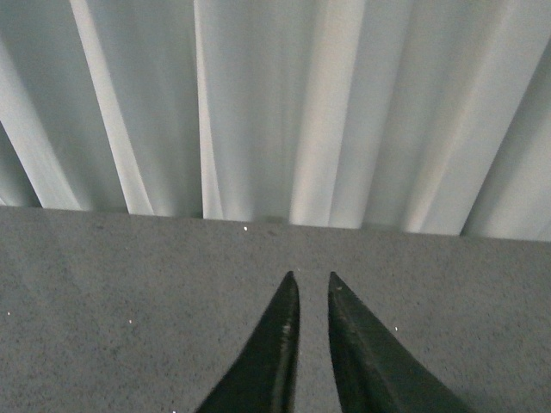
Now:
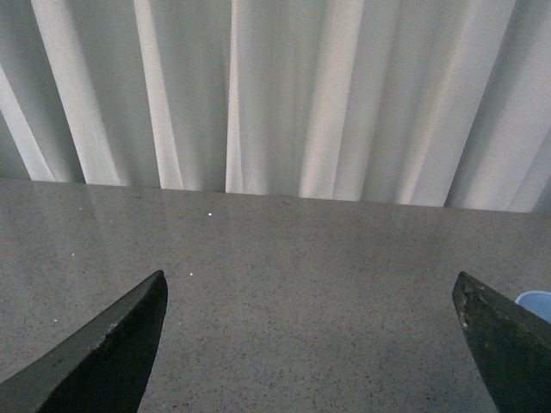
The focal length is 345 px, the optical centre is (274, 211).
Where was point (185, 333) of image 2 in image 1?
out of view
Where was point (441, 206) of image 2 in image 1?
[456, 234]
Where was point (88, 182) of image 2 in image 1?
[44, 207]
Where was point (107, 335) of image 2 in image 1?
on the gripper
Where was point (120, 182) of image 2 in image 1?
[80, 207]
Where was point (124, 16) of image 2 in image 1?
[61, 10]
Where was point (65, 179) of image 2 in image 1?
[17, 201]
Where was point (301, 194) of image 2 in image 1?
[292, 221]
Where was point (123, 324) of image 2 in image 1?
on the gripper
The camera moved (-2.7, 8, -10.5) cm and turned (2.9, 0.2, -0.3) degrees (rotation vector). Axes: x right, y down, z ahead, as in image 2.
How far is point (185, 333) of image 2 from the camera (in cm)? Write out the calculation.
Same point in image 1: out of view, so can't triangulate
Depth ≈ 40.0 cm
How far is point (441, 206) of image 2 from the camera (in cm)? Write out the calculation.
Same point in image 1: (456, 234)
Lens distortion: small
Corrected for the turn = (456, 234) rotated by (-2.9, -0.2, 0.3) degrees = (455, 253)
Disparity in y = 253 − 206 = 47 px
Pixels from centre = 253 − 211 = 42 px
Depth = (focal length × move down − pixels from centre × move ahead) ÷ disparity = (345 × 8 − 42 × (-10.5)) ÷ 47 = (2760 − (-441)) ÷ 47 = 3201 ÷ 47 = 68.1 cm
